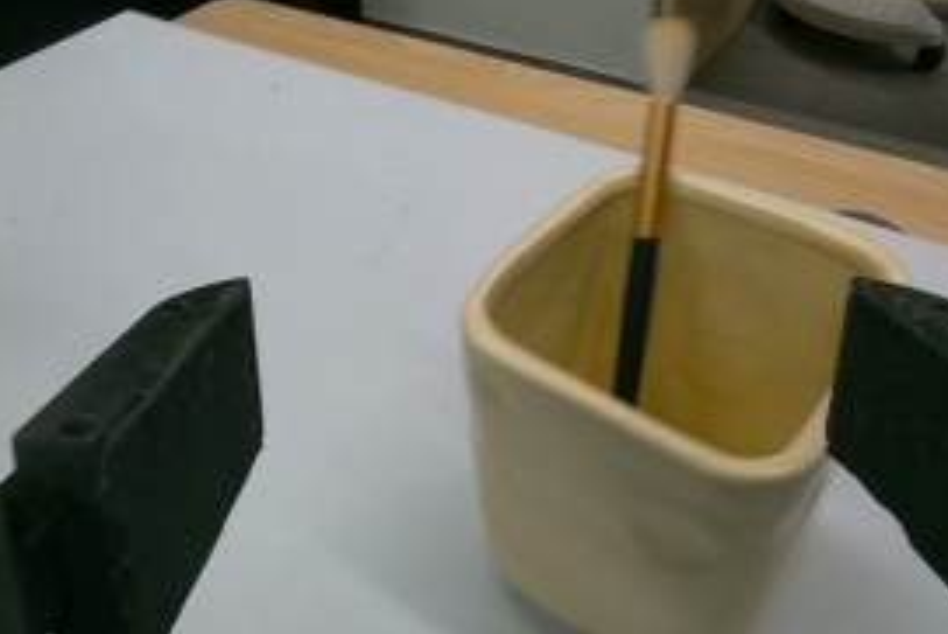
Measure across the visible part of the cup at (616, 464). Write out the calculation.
Real size: about 12.6 cm
Edges: (557, 619), (725, 185)
Size in pixels = sqrt((725 - 557)^2 + (619 - 185)^2) = 465 px
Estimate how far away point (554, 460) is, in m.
0.163
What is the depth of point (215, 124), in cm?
45.1
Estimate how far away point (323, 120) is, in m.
0.445
